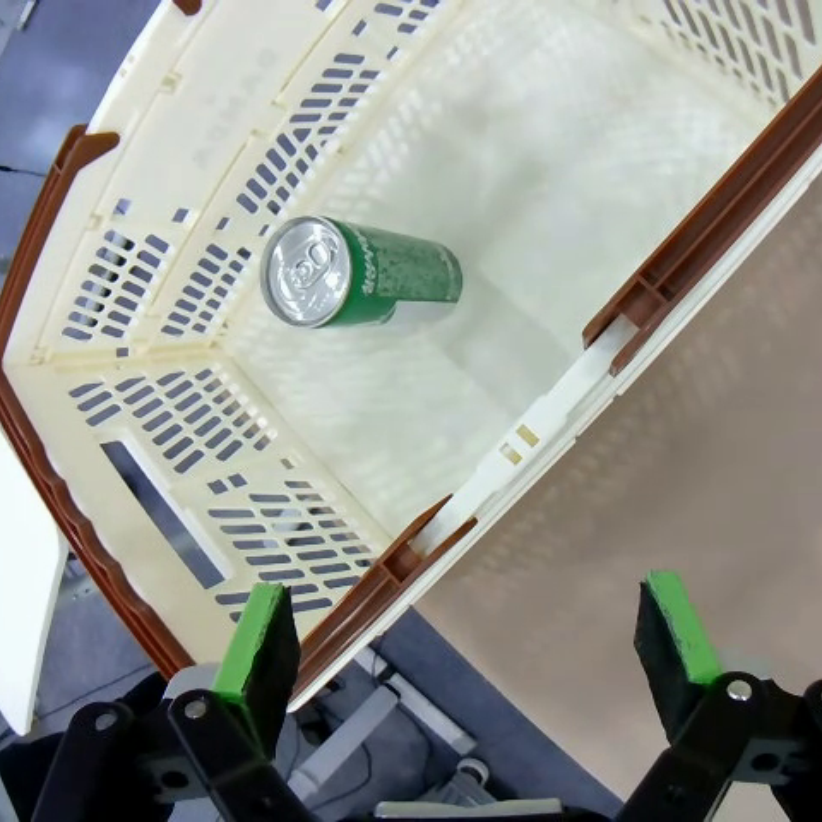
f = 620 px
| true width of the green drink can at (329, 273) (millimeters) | 46 |
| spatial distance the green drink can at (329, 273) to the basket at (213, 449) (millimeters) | 166 |
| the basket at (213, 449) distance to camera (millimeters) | 369 |
